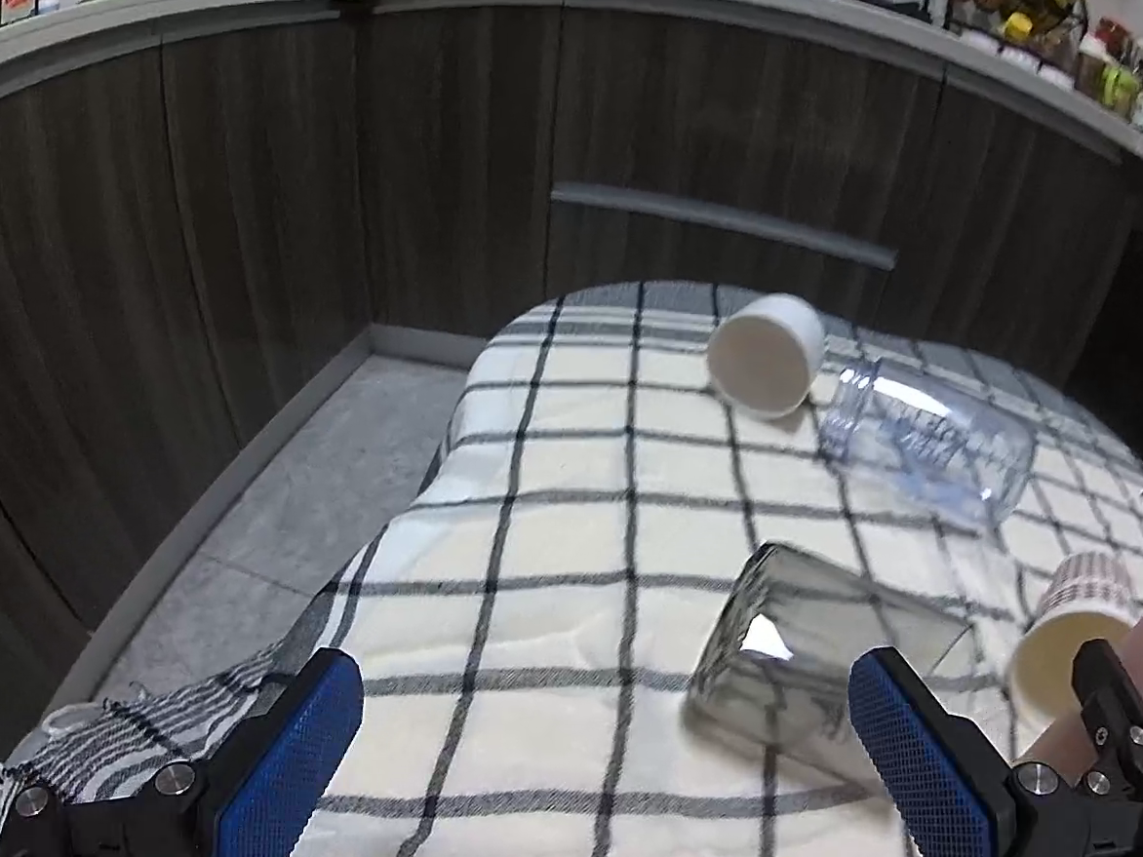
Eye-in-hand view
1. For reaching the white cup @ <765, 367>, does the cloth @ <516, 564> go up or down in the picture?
up
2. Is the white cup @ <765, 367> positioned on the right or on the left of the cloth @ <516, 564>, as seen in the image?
right
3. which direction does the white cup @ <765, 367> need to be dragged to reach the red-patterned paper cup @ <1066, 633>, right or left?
right
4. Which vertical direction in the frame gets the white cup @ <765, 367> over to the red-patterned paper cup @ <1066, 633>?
down
